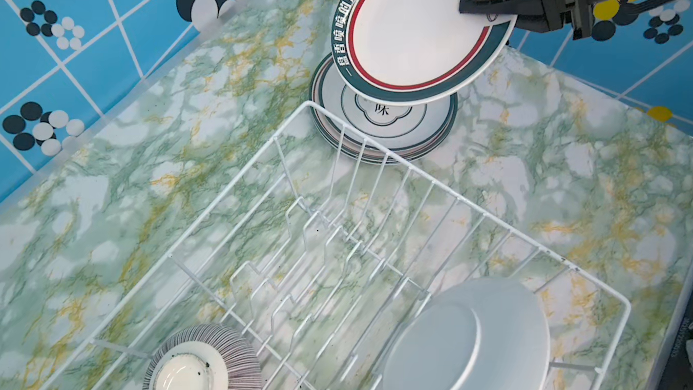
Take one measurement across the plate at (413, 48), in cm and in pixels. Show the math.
Real size ≈ 18.1 cm
Edges: (332, 21), (514, 21)
Apparent size = 514 - 332 = 182 px
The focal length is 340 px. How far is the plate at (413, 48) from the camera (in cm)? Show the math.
Depth = focal length * real size / apparent size = 340 * 18.1 / 182 = 33.8 cm
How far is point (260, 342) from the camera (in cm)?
36.1
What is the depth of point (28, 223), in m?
0.444
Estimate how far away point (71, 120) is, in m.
0.502
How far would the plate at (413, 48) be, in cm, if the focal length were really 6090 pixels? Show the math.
Depth = focal length * real size / apparent size = 6090 * 18.1 / 182 = 605.7 cm
